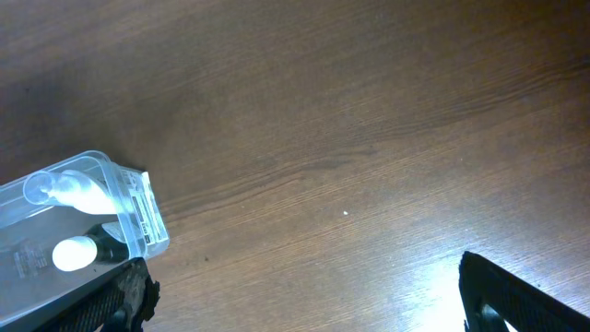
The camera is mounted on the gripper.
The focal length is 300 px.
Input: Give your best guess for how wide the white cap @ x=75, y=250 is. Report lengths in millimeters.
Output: Around 40 millimeters
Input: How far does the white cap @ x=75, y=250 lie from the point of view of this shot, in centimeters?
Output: Around 28.5 centimeters
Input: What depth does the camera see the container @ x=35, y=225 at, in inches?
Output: Around 15.8 inches
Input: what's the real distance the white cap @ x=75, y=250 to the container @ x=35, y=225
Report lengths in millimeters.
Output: Around 182 millimeters
